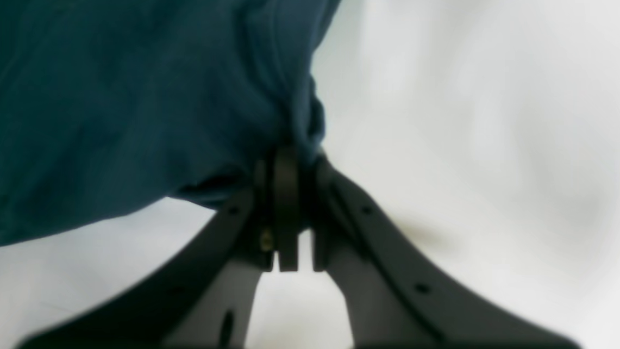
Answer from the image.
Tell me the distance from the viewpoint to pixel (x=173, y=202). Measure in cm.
roughly 18.9 cm
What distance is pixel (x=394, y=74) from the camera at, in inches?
roughly 6.7 in
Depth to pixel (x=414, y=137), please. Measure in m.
roughly 0.165 m
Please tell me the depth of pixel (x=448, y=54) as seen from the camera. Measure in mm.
roughly 165 mm
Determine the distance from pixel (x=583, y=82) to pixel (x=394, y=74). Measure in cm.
roughly 9.2 cm
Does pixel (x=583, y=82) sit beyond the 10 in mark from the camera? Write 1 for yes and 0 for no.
0
